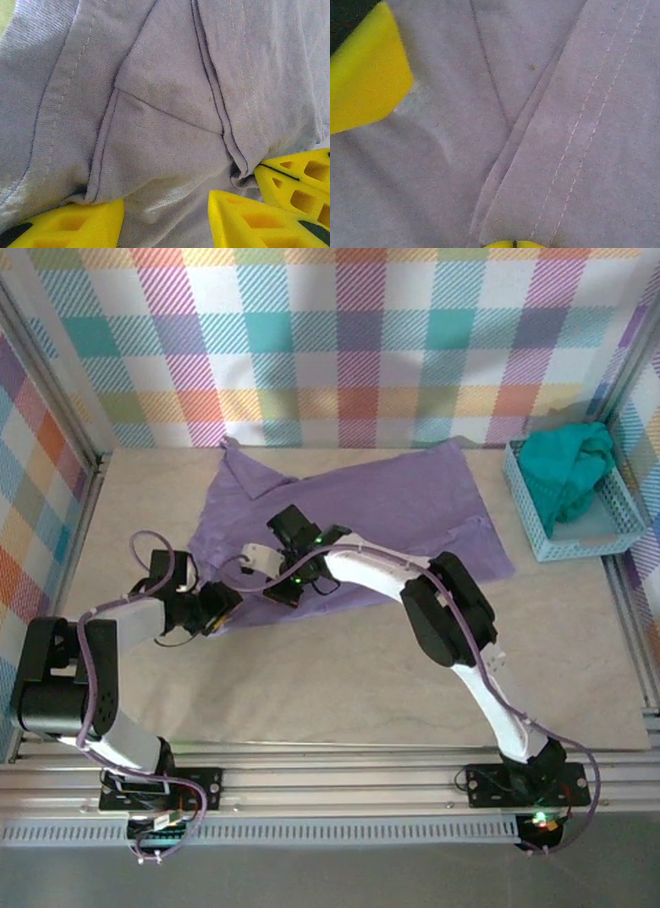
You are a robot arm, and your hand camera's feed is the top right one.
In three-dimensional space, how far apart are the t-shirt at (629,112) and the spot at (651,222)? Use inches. 1.5in
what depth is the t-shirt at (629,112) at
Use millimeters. 104mm
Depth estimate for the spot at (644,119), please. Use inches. 4.0in
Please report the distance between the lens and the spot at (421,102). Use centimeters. 11.8cm
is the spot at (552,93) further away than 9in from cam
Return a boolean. false
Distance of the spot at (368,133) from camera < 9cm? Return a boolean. false
